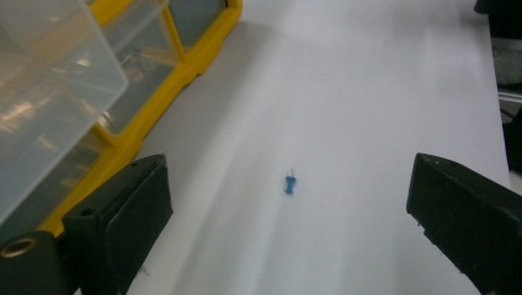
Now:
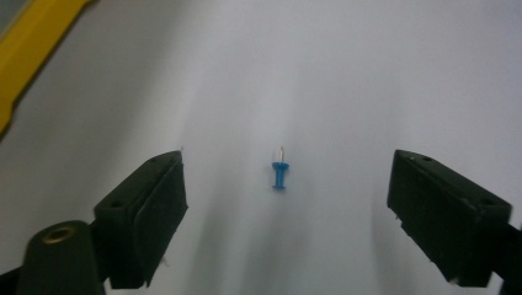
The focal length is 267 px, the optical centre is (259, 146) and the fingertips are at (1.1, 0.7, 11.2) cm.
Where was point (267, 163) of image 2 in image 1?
[282, 178]
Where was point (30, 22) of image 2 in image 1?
[160, 95]
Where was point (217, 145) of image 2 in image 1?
[251, 167]
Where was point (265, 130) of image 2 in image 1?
[283, 158]
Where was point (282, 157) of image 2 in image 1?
[292, 173]
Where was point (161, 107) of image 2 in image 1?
[220, 145]
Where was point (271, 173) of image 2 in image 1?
[284, 185]
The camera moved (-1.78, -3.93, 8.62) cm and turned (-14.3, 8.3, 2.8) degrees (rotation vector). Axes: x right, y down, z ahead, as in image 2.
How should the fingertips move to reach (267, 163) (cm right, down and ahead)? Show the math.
Match in image 1: (282, 178)
Lens distortion: small
Corrected for the turn = (282, 178) rotated by (14.3, -8.3, -2.8) degrees = (243, 111)
Disparity in y = 111 - 163 = -52 px
Pixels from centre = 111 - 146 = -35 px
Depth = (focal length × move down - pixels from centre × move ahead) / disparity = (267 × (-3.93) - (-35) × 8.62) / (-52) = (-1049.31 - (-301.7)) / (-52) = -747.61 / (-52) = 14.4 cm
Right of the camera = (x - centre x) × depth / focal length = (267 - 259) × 14.4 / 267 = 0.4 cm
Down from the camera = (y - centre y) × depth / focal length = (163 - 146) × 14.4 / 267 = 0.9 cm
From the fingertips = (right, down, depth) - fingertips = (0.4, 0.9, 14.4) - (1.1, 0.7, 11.2) = (-0.7, 0.2, 3.2) cm
Between the fingers? no
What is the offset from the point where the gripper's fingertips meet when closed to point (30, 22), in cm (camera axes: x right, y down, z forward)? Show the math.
Match in image 1: (160, 95)
Lens distortion: small
Corrected for the turn = (160, 95) rotated by (14.3, -8.3, -2.8) degrees = (97, 21)
Disparity in x = 97 - 30 = 67 px
Pixels from centre = 97 - 259 = -162 px
Depth = (focal length × move right - pixels from centre × move ahead) / disparity = (267 × (-1.78) - (-162) × 8.62) / 67 = (-475.26 - (-1396.44)) / 67 = 921.18 / 67 = 13.7 cm
Right of the camera ≈ -11.9 cm
Down from the camera ≈ -6.5 cm
From the fingertips = (right, down, depth) - fingertips = (-11.9, -6.5, 13.7) - (1.1, 0.7, 11.2) = (-13.0, -7.2, 2.5) cm
Between the fingers? no
